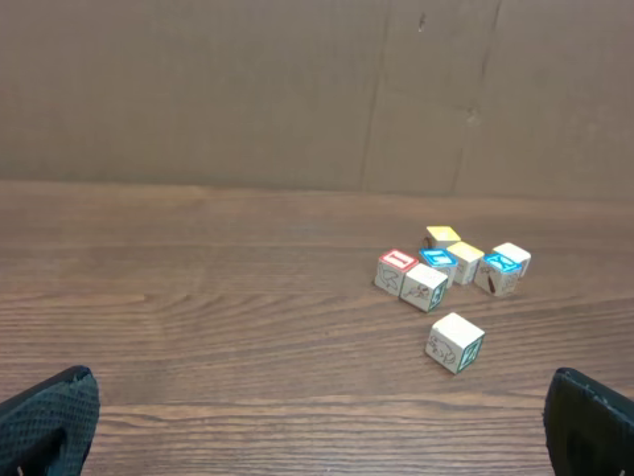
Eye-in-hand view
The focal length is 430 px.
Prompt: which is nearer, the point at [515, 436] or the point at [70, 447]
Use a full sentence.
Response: Comparing the point at [515, 436] with the point at [70, 447], the nearer to the camera is the point at [70, 447].

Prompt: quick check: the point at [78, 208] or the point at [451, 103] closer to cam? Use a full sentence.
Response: Between the point at [78, 208] and the point at [451, 103], the one more in the foreground is the point at [78, 208].

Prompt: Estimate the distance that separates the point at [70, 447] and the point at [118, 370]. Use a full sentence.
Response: Measured point to point, the point at [70, 447] and the point at [118, 370] are 10.0 inches apart.

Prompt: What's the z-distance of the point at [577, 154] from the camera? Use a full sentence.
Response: The distance from the camera to the point at [577, 154] is 25.6 inches.

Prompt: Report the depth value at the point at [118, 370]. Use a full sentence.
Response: The range from the camera to the point at [118, 370] is 12.1 inches.

